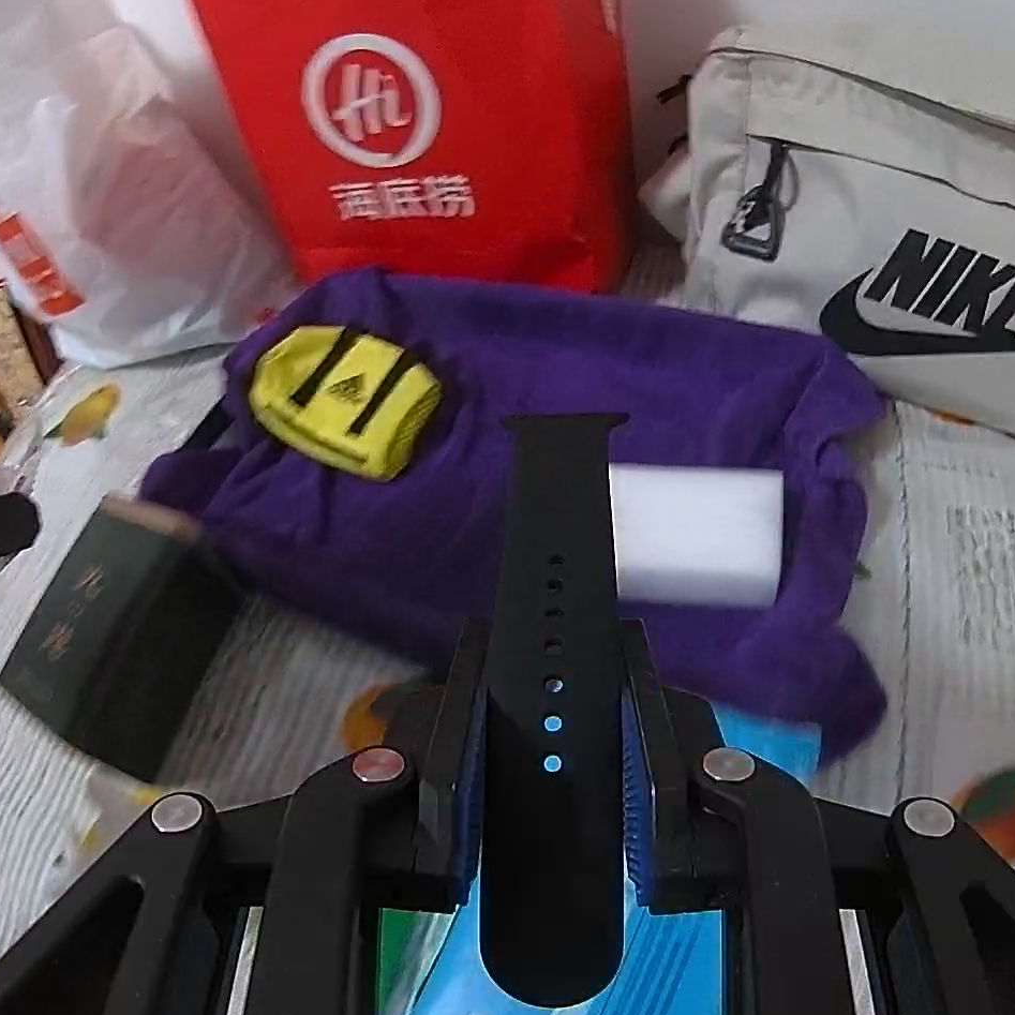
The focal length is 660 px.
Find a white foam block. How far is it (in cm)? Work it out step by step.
Pixel: (697, 533)
Opposite edges: (692, 603), (697, 469)
Size in pixels = sqrt((697 - 692)^2 + (603 - 469)^2) = 134 px
Real size ≈ 5.6 cm
Depth = focal length * real size / size in pixels = 660 * 5.6 / 134 = 27.6 cm
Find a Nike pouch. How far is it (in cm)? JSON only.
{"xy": [1006, 252], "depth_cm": 25.1}
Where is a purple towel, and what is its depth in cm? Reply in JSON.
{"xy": [392, 562], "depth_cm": 30.1}
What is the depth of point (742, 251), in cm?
32.1
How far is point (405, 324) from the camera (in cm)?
39.8
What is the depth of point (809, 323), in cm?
32.1
